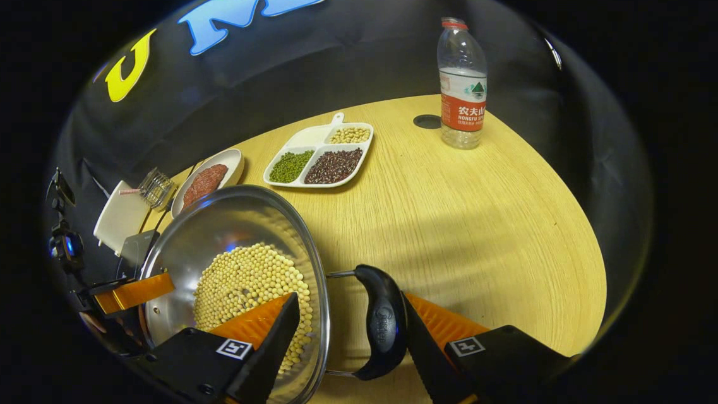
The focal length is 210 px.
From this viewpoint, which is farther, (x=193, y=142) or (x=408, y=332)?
(x=193, y=142)

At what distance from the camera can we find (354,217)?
0.738 feet

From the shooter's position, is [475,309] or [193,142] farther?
[193,142]

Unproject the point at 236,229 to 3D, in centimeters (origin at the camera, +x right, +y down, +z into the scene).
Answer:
(-15.3, 3.7, 21.9)

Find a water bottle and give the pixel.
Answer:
[461,83]

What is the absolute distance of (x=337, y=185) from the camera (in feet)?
0.795

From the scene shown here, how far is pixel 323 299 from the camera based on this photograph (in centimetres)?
10.5

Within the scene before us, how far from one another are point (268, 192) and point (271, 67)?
1.301 ft

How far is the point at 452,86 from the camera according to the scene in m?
0.192

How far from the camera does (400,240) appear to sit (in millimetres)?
193

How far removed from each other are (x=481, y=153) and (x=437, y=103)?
0.706ft

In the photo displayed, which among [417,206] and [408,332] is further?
[417,206]

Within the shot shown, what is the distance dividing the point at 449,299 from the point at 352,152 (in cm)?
24.7

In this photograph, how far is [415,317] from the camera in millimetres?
99

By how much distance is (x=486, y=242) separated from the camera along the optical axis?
0.167 meters

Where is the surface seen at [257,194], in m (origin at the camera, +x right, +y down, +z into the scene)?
(-0.101, -0.010, 0.185)

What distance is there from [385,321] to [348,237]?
123 mm

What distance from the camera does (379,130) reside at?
341mm
